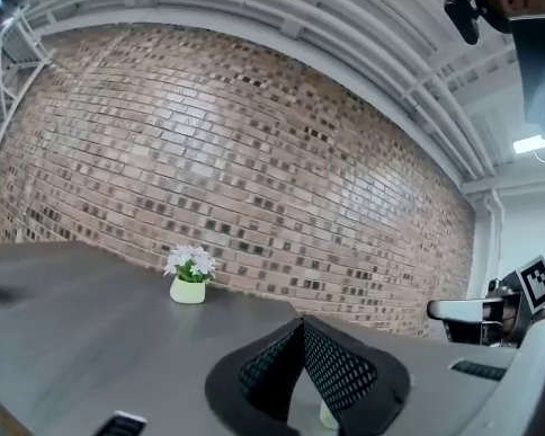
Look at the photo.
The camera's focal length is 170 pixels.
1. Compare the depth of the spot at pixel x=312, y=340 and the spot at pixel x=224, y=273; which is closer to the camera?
spot at pixel x=312, y=340
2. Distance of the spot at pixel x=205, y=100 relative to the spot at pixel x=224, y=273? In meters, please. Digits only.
0.957
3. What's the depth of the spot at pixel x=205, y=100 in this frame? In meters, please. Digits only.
0.876
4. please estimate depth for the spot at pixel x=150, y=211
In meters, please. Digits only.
0.781
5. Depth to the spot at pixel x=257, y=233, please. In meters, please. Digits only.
0.882
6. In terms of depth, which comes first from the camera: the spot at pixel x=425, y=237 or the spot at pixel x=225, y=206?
spot at pixel x=225, y=206
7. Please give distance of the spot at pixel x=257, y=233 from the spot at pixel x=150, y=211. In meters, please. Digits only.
0.549
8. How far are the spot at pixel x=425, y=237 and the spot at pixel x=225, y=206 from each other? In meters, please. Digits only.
1.697
